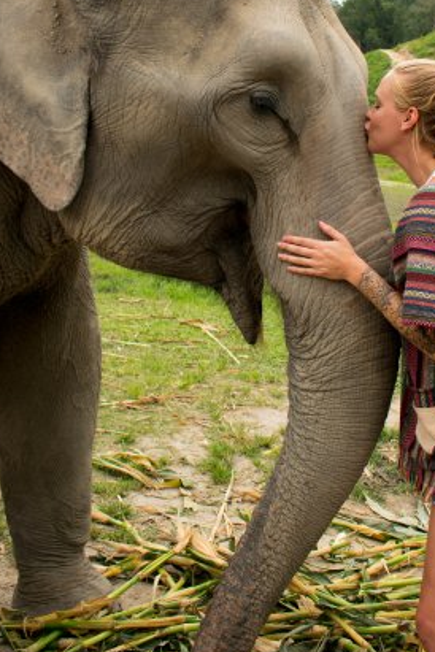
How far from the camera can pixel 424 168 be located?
2.16 metres

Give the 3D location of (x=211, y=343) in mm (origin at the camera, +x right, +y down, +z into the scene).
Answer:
(-37, 116, 6505)

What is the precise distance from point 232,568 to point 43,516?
1.29 metres

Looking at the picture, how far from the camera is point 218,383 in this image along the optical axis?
5633 mm

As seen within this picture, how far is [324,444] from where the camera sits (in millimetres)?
2011

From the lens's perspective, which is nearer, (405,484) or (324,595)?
(324,595)

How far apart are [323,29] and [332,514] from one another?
1.05m

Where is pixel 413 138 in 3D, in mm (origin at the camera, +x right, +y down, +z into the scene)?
(433, -413, 2122)

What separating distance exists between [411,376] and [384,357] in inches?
5.4

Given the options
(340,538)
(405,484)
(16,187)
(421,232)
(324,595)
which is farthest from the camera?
(405,484)

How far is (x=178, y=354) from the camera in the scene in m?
6.18

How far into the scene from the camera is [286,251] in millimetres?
2049

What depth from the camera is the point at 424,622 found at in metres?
2.16

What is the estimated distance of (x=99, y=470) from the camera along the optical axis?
4348mm

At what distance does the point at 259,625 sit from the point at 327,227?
83 centimetres

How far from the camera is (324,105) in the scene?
2035mm

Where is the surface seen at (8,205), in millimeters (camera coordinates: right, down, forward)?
(-511, -296, 2386)

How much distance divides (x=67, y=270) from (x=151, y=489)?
150 centimetres

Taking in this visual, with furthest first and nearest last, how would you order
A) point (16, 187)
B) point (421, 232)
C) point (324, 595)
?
point (324, 595), point (16, 187), point (421, 232)

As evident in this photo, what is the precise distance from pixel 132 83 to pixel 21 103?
25 cm

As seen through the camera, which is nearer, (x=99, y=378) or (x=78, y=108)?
(x=78, y=108)

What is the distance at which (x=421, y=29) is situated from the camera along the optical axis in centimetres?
5641

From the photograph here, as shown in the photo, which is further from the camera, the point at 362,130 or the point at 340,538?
the point at 340,538
